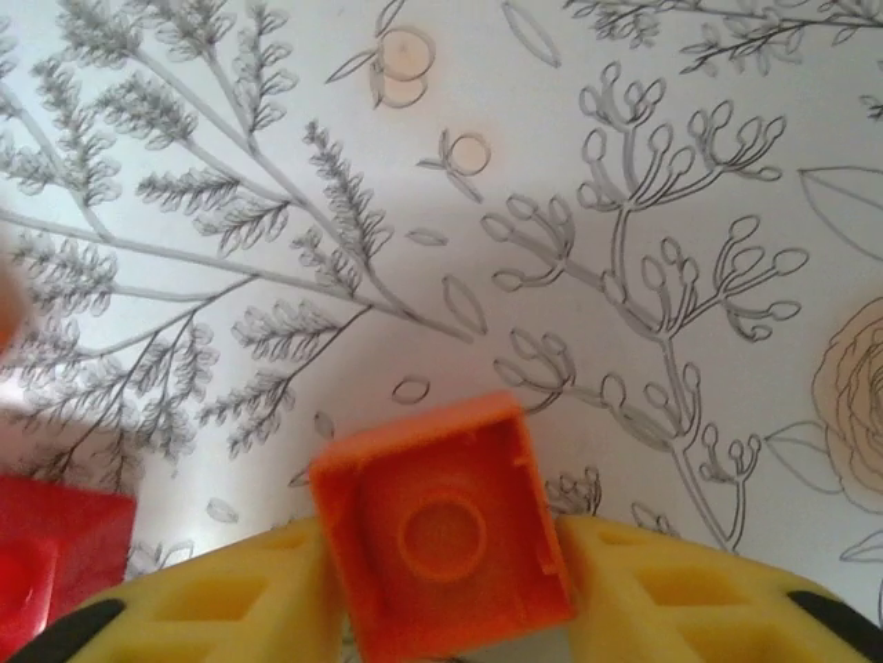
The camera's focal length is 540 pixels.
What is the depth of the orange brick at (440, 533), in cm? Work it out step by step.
Actual span ~ 3.3 cm
Edges: (336, 563), (546, 504)
Span in pixels = sqrt((546 - 336)**2 + (563 - 504)**2) = 218 px
Depth = focal length * actual span / span in pixels = 540 * 3.3 / 218 = 8.2 cm
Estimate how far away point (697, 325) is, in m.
0.092
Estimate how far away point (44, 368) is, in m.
0.094
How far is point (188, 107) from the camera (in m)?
0.092
